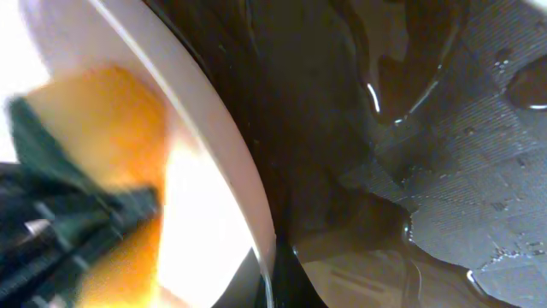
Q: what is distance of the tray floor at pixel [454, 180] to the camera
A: 0.061 metres
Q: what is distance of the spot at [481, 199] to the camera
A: 0.060 metres
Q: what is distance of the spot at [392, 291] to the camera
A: 0.088 metres
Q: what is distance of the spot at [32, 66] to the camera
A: 0.122 metres
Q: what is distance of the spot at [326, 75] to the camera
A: 0.064 metres
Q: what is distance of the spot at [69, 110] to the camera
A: 0.086 metres
